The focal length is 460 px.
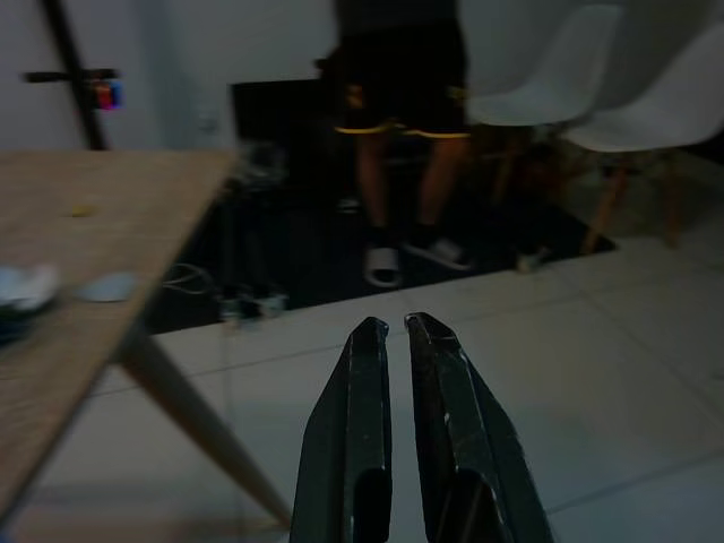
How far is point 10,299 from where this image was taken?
295mm

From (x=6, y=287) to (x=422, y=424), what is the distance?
0.335 m

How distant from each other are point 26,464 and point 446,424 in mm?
248

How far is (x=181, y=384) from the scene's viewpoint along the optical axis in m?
0.561

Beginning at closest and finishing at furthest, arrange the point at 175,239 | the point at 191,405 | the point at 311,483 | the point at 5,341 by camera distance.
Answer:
the point at 311,483 → the point at 5,341 → the point at 175,239 → the point at 191,405

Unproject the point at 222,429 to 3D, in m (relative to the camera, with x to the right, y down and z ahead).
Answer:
(-0.206, 0.223, 0.652)

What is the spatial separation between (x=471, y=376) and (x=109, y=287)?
0.313 metres

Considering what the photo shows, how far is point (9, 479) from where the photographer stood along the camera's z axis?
21.9 cm

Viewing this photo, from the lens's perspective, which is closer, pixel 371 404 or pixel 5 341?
pixel 371 404

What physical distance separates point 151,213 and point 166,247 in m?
0.067

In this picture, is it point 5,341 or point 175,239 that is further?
point 175,239

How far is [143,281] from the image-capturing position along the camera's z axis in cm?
33.1

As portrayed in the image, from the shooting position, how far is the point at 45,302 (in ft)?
1.013

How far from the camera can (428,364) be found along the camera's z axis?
3.35 inches

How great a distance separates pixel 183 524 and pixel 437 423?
3.266 feet

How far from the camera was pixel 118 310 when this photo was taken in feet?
0.998

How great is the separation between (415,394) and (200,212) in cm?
37.4

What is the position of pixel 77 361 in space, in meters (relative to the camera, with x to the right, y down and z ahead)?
(-0.172, 0.053, 0.272)

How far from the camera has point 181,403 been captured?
0.566 metres

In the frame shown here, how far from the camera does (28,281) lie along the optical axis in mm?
314

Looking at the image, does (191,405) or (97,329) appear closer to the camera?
(97,329)

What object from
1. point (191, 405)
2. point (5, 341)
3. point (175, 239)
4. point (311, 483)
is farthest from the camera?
point (191, 405)

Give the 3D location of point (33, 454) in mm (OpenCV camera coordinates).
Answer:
(-168, 91, 230)
